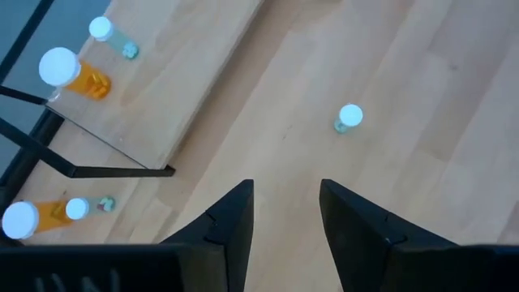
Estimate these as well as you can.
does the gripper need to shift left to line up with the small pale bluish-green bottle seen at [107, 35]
yes
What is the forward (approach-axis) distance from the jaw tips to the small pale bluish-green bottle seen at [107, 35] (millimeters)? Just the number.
236
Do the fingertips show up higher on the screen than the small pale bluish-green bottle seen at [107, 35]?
no
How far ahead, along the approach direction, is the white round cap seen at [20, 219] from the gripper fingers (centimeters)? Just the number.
17.9
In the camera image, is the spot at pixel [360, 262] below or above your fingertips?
below
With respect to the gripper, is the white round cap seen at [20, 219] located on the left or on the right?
left
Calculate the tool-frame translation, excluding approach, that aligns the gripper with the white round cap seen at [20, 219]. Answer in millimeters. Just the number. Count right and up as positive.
-314, -139
